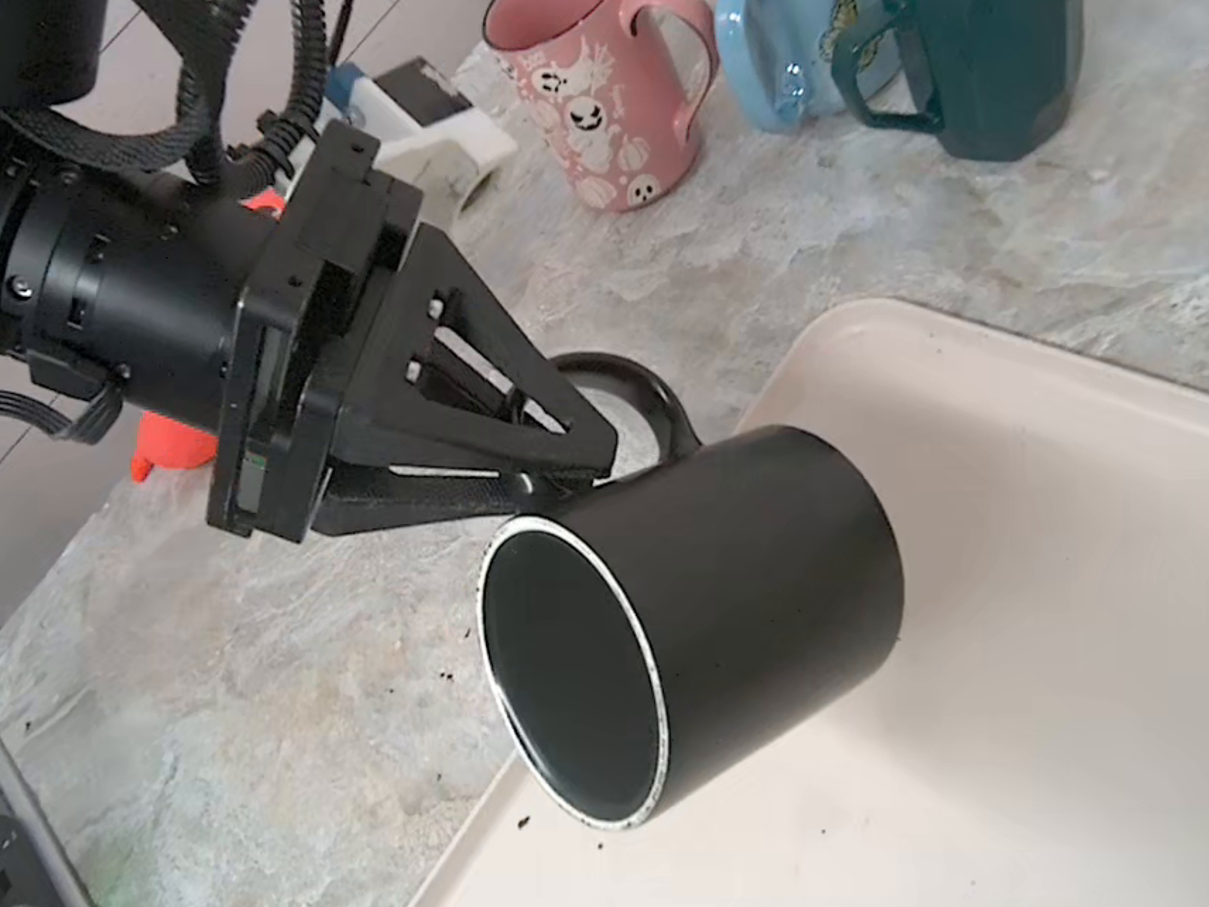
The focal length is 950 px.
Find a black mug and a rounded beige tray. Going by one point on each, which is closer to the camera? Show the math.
Black mug: pixel (694, 603), depth ~ 22.6 cm
Rounded beige tray: pixel (1117, 803), depth ~ 30.8 cm
Compare the depths: 22.6 < 30.8
Closer: black mug
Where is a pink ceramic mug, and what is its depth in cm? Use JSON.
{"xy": [572, 38], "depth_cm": 48.7}
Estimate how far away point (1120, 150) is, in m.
0.444
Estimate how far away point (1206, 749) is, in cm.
30.4
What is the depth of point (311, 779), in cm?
46.2
